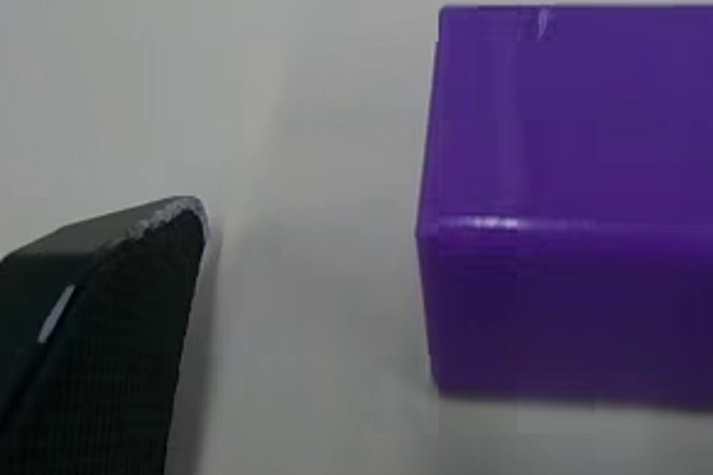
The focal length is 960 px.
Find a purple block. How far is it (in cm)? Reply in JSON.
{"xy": [601, 197], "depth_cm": 8.0}
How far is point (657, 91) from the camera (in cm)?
8.7
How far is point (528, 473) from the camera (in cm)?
9.4
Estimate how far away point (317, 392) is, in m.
0.100
